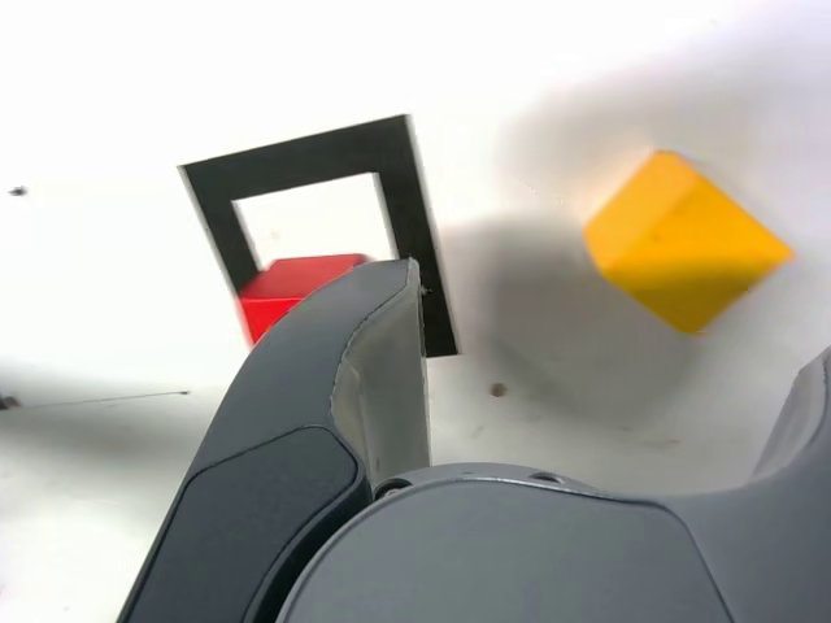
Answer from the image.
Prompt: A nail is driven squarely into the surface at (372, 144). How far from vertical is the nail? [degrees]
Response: about 1 deg

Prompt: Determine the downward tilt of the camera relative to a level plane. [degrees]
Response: about 60 deg

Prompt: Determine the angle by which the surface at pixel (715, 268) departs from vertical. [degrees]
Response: about 89 deg

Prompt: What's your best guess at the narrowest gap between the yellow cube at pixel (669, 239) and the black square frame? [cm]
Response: about 5.8 cm

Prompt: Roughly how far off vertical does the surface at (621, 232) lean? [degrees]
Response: about 0 deg

